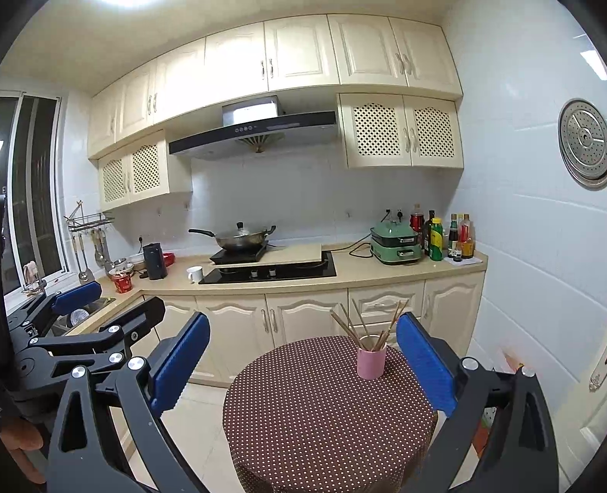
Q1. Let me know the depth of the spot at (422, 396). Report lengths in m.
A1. Looks like 0.467m.

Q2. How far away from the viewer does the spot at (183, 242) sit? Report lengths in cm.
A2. 172.5cm, roughly.

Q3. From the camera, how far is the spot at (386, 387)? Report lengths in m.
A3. Its depth is about 0.534m.

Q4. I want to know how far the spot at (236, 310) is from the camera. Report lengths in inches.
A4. Roughly 46.0in from the viewpoint.

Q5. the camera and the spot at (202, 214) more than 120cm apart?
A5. Yes.

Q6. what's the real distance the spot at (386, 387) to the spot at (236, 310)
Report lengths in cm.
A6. 85.5cm

